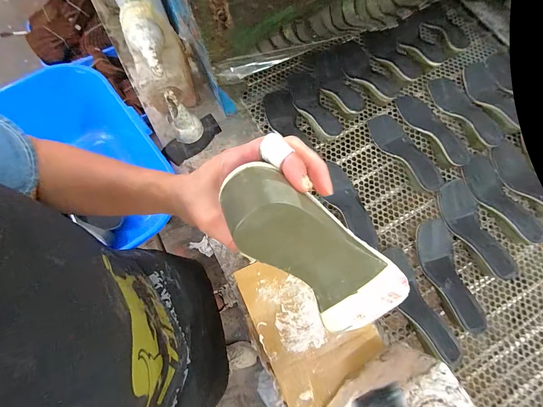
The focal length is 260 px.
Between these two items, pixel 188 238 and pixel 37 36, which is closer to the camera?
pixel 188 238

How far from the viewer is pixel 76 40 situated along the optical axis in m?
1.546

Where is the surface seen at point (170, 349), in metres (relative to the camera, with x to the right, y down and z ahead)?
(-0.127, 0.183, 0.325)

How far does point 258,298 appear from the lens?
0.472 meters

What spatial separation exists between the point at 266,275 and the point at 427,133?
21.30 inches

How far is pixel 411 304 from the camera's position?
52.9cm

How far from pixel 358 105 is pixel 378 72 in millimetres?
122

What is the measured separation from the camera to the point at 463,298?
528 millimetres

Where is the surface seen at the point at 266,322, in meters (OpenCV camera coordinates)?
(-0.009, 0.212, 0.460)

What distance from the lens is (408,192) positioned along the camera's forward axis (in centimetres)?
62.4

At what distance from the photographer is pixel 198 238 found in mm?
1309

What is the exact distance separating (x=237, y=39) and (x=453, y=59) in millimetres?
624

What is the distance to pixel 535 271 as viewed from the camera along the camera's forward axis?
0.563 metres

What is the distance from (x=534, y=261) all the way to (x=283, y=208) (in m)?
0.717

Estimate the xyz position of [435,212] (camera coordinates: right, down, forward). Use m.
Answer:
(0.385, 0.021, 0.609)

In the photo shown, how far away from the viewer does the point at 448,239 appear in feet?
1.932

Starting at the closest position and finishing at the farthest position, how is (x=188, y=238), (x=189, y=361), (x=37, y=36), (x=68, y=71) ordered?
(x=189, y=361), (x=68, y=71), (x=188, y=238), (x=37, y=36)

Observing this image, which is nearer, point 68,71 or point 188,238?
point 68,71

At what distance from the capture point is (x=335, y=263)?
0.190m

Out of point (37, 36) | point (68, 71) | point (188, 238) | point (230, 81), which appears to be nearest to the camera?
point (230, 81)

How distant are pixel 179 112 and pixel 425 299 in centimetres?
67.0

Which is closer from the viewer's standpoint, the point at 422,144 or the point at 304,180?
the point at 304,180

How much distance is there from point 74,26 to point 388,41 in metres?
1.774
